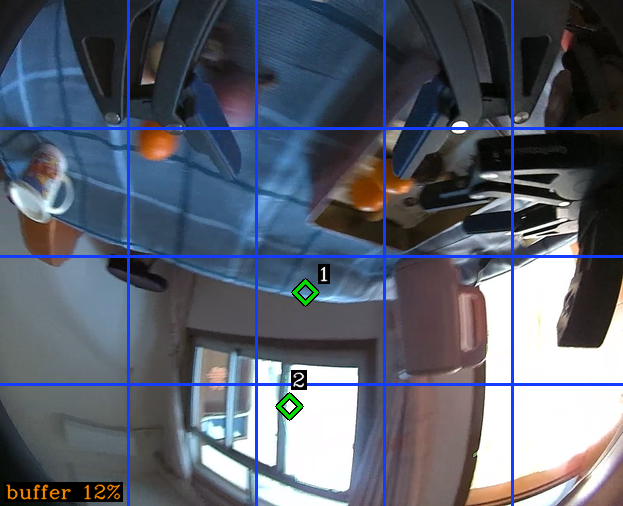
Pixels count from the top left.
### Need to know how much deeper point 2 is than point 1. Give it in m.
Approximately 0.8 metres.

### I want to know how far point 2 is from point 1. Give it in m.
Approximately 1.3 metres.

